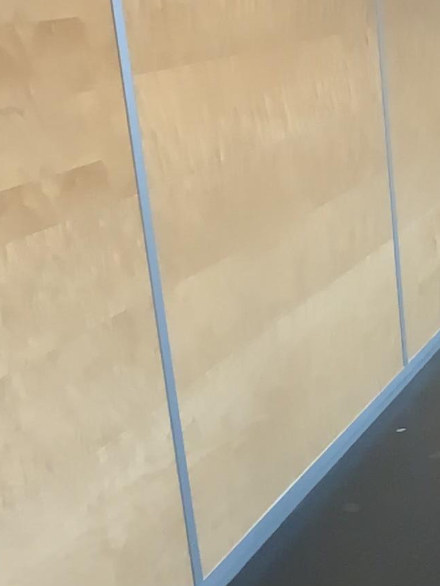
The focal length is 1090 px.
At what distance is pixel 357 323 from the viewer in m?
3.62

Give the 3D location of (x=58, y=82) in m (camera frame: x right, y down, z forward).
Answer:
(-0.32, -0.42, 2.16)

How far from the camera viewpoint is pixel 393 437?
3589mm

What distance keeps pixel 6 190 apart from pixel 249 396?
3.74 ft

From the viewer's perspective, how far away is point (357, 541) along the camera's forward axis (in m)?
2.93

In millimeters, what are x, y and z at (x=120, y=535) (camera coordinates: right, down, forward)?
(-219, 534, 2411)

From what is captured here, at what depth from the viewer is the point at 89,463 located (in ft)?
7.52

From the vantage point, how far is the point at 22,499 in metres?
2.09

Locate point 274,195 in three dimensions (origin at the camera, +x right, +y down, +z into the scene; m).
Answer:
(0.15, -0.27, 3.05)

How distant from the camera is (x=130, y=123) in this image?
2.40 m

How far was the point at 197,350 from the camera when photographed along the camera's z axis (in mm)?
2694

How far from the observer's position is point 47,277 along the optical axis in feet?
7.05

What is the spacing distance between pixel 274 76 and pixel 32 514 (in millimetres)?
1469

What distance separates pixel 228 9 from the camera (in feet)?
9.17
